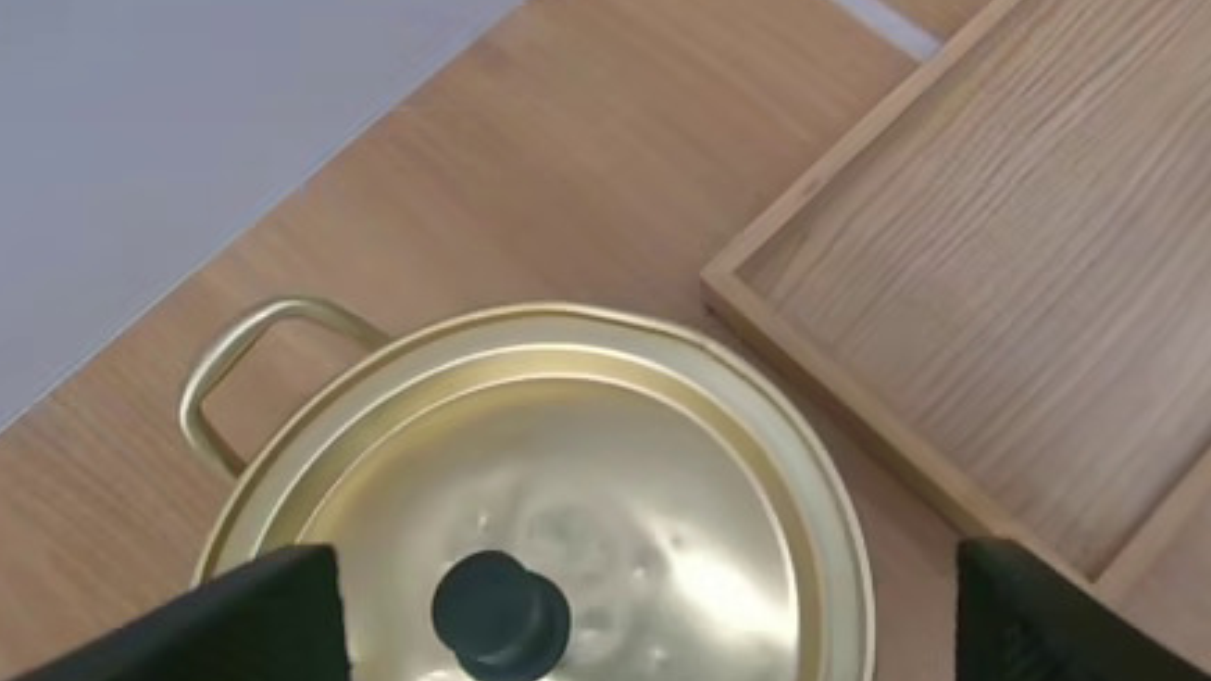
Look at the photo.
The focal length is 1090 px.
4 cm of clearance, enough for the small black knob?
yes
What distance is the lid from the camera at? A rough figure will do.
26 cm
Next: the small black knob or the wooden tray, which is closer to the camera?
the small black knob
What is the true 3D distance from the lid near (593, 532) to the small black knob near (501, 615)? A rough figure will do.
4 cm
